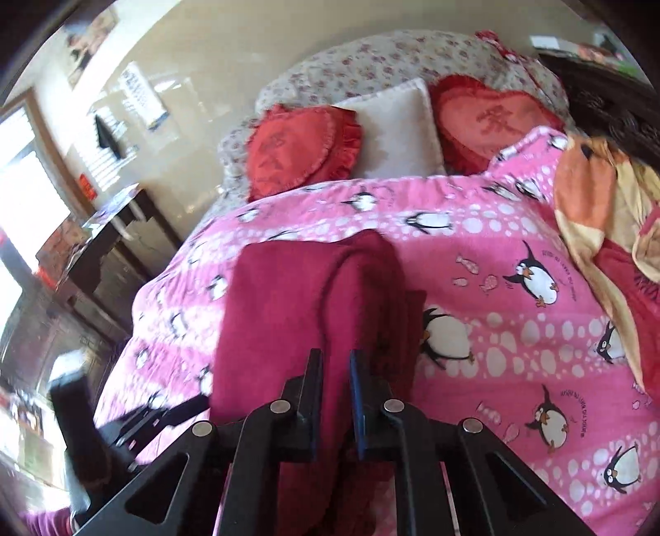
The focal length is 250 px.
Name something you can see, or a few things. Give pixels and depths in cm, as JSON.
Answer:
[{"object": "red cloth", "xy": [305, 297], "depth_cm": 18.2}]

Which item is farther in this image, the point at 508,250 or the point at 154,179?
the point at 154,179

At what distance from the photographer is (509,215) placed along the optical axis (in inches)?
8.02

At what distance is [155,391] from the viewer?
313mm

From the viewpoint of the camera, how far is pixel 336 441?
11.9 centimetres

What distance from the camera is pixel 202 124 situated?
39.87 inches

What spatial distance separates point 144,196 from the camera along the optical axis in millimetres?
1331

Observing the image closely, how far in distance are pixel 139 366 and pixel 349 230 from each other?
42.5 centimetres

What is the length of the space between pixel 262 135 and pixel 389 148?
0.41 m

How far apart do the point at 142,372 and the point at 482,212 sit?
549mm

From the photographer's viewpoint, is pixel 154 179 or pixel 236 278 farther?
pixel 154 179

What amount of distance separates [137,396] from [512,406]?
51.0cm

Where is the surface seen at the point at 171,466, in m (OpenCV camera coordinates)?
(-0.042, 0.046, 0.045)

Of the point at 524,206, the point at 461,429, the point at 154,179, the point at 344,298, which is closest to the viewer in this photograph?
the point at 461,429

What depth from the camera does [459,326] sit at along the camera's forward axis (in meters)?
0.18

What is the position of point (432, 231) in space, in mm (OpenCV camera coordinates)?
(99, -60, 232)

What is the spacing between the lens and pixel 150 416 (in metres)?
0.17

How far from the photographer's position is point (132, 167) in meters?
1.20
